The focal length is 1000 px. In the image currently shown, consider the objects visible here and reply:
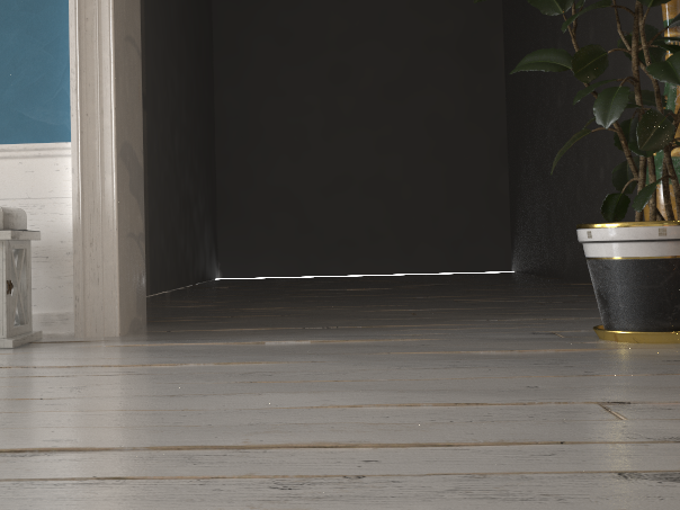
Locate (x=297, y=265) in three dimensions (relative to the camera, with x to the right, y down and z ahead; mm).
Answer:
(-384, 90, 9022)

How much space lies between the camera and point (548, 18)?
7079mm

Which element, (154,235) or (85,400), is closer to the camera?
(85,400)

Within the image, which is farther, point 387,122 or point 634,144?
point 387,122

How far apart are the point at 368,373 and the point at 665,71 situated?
102cm

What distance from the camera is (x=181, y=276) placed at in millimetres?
6933

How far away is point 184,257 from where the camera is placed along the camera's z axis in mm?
7054

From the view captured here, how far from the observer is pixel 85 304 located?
9.76 feet

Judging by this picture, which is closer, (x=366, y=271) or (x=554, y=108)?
(x=554, y=108)

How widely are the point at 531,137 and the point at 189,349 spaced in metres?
5.72

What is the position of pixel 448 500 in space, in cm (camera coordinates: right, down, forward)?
(11, 24, 100)

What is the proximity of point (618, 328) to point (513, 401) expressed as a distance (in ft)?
3.38

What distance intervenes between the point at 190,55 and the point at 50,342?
16.7ft

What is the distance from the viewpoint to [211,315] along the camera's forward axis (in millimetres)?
3850

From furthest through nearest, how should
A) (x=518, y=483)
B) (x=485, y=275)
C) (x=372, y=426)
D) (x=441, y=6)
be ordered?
(x=441, y=6) > (x=485, y=275) > (x=372, y=426) > (x=518, y=483)

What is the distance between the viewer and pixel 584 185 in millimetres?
6247

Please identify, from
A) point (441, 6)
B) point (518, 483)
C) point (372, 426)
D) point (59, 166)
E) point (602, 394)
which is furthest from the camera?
point (441, 6)

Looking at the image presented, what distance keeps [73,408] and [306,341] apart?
1124 mm

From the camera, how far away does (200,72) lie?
26.8 ft

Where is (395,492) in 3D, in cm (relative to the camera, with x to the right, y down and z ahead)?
(6, 24, 103)

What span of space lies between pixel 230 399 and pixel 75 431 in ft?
1.15

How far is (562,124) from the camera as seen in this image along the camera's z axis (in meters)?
6.79

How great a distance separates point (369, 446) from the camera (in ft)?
4.17
